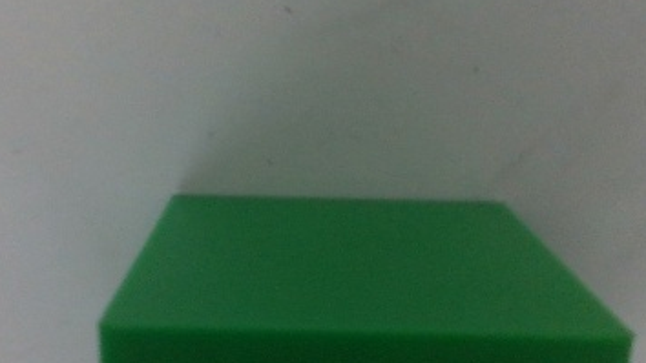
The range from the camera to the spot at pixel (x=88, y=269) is 12.7 centimetres.
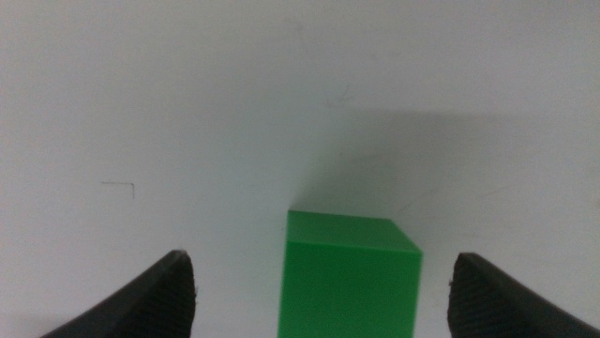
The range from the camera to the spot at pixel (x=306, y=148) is 19.6 centimetres.
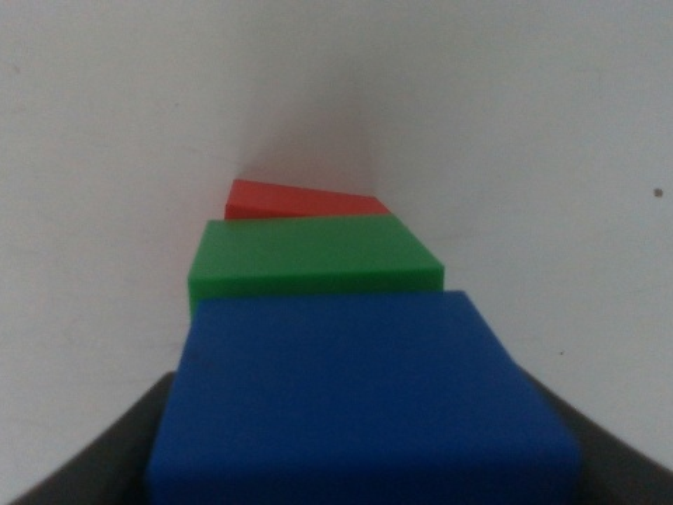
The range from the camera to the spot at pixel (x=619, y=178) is 23.3 centimetres.
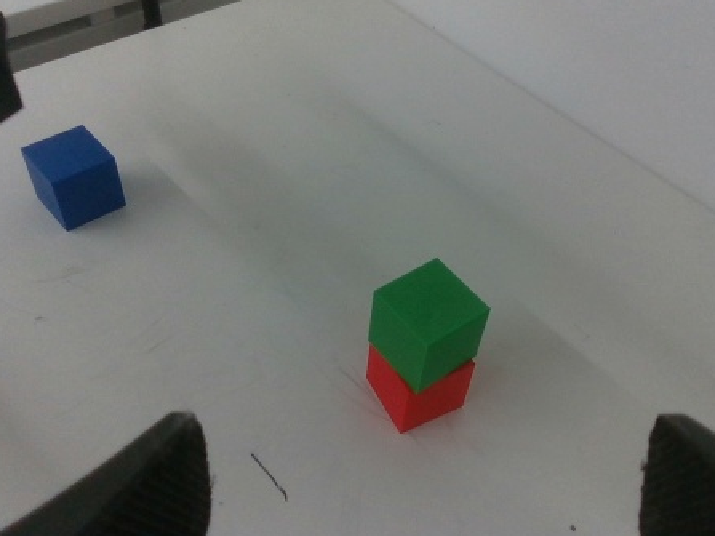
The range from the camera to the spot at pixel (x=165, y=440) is 10.2 centimetres.
